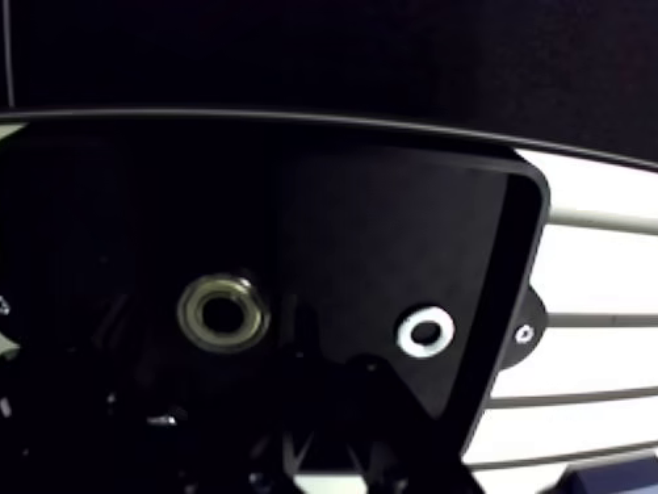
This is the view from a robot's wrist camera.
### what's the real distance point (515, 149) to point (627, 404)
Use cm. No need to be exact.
Around 18 centimeters, point to point.

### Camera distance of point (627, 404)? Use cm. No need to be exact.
The depth is 25 centimeters.

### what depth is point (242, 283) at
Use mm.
Roughly 178 millimeters.

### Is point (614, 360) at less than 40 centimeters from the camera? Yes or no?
Yes

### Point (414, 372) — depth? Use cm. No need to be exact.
Point (414, 372) sits about 21 centimeters away.

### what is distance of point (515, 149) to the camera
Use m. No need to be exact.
0.18 meters.

